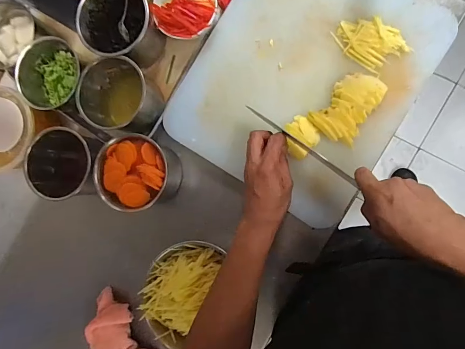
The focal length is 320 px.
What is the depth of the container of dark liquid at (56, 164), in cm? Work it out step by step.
Opposite edges: (23, 164), (93, 164)
Real span ≈ 12.5 cm
Apparent span = 93 − 23 = 70 px
Distance from the camera = focal length × real span / apparent span = 320 × 12.5 / 70 = 57.1 cm
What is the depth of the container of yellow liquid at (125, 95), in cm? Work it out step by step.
Opposite edges: (75, 100), (164, 100)
Real span ≈ 15.1 cm
Apparent span = 164 − 75 = 89 px
Distance from the camera = focal length × real span / apparent span = 320 × 15.1 / 89 = 54.3 cm
